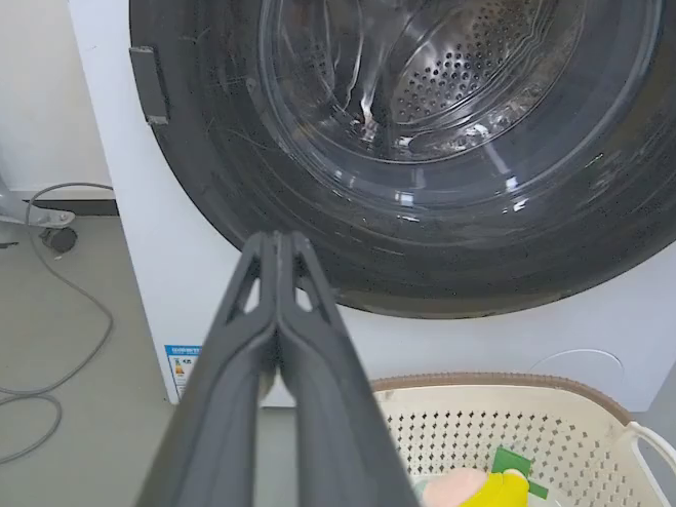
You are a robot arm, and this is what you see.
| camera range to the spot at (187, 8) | 357 millimetres. |
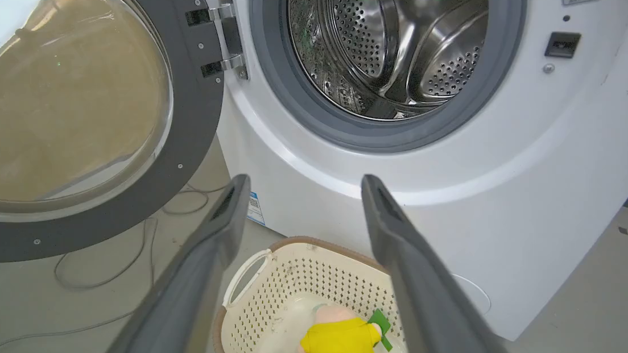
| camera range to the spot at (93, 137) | 337 millimetres. |
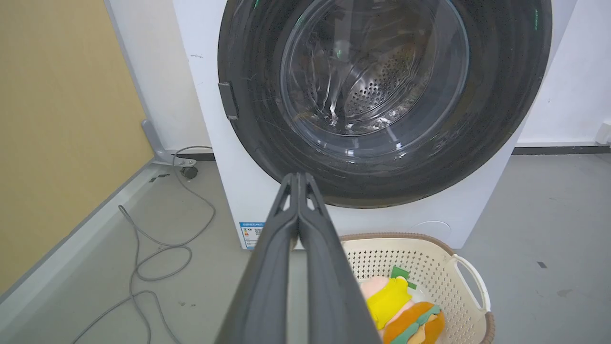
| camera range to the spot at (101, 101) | 833 millimetres. |
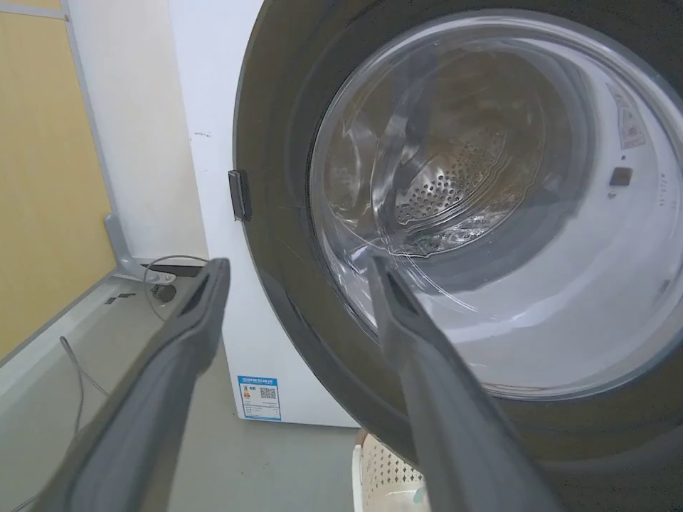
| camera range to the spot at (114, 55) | 857 millimetres. |
